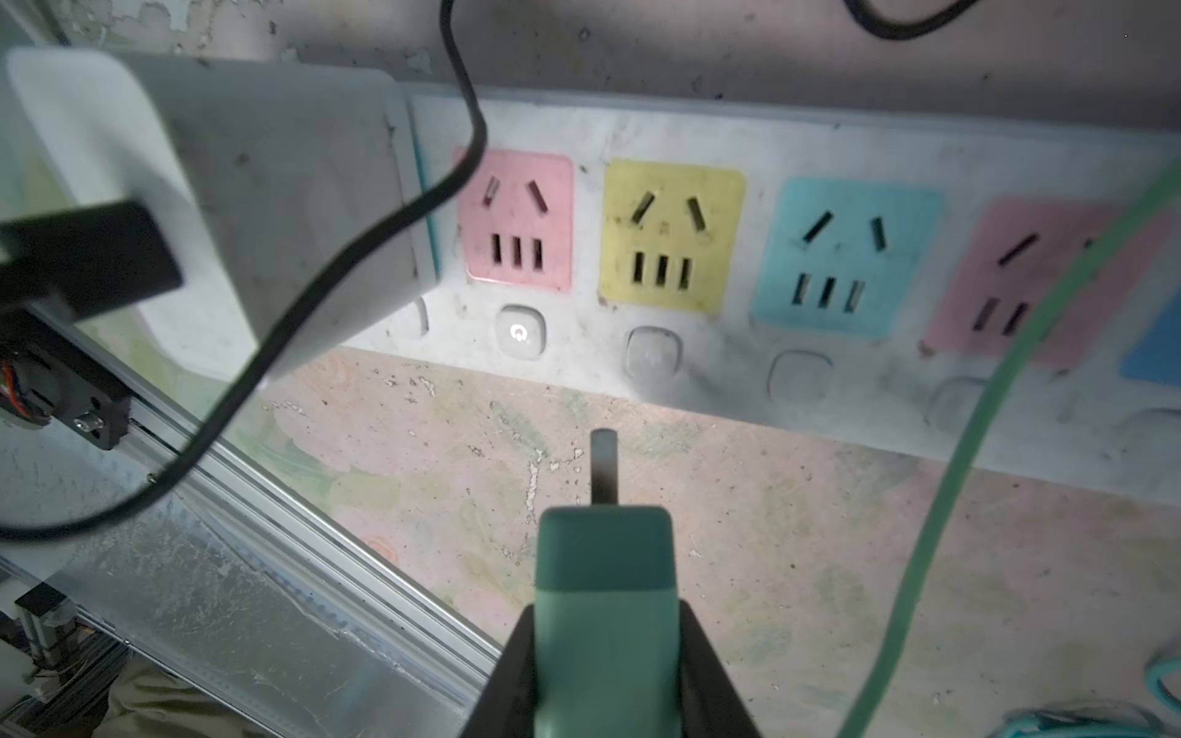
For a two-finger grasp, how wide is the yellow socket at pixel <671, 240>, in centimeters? 3.4 centimeters
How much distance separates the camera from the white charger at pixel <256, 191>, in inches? 3.0 inches
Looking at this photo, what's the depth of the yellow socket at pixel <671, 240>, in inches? 4.2 inches
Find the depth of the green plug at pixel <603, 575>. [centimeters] 7.5 centimeters
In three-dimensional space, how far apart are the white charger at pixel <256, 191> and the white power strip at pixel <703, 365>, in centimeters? 10.8 centimeters
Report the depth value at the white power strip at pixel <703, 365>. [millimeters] 122 millimeters
